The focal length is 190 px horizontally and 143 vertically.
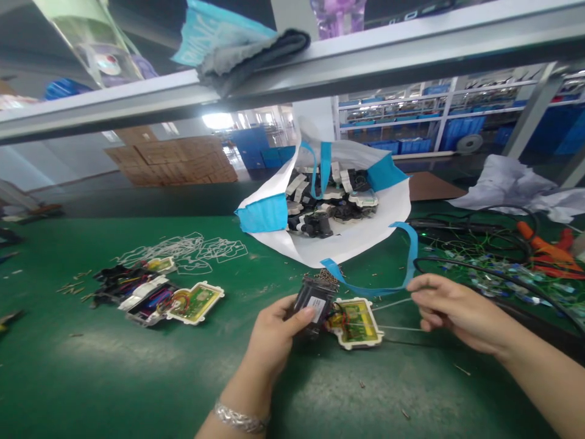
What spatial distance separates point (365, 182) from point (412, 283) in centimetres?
38.0

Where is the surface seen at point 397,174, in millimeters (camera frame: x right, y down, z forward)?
(245, -140, 429)

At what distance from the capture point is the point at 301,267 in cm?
45.5

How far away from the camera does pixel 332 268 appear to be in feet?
1.164

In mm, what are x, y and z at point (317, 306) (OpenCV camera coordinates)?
(32, 148, 245)

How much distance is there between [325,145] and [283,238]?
28.2 centimetres

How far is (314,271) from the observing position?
437 mm

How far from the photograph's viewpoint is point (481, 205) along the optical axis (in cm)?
57.8

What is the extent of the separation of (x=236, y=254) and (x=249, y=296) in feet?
0.611

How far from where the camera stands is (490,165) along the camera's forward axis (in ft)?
1.648

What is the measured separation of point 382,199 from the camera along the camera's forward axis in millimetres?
536

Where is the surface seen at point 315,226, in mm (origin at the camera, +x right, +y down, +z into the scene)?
(67, 26, 541)

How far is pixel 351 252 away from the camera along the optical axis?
15.18 inches

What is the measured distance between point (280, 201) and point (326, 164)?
0.170 m

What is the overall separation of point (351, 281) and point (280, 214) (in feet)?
0.773

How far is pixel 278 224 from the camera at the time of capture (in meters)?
0.376

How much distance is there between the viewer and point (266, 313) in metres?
0.252
